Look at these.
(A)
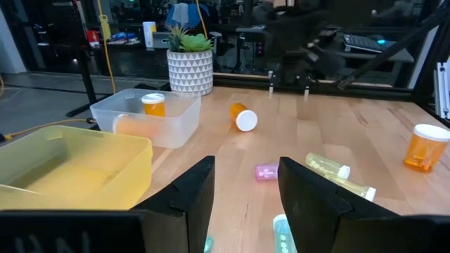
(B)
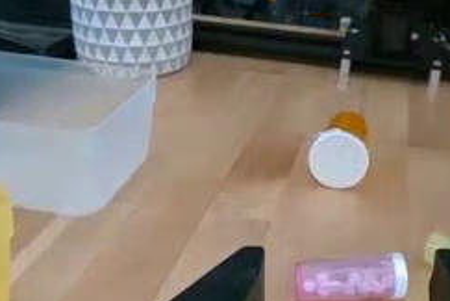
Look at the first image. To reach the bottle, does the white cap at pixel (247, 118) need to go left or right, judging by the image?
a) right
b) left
a) right
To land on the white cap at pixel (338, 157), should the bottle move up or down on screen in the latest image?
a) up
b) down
a) up
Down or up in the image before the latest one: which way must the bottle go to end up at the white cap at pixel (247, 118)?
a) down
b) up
b) up
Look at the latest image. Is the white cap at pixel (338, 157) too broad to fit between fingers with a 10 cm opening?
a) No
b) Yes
a) No
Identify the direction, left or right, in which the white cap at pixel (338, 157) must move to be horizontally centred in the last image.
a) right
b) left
b) left
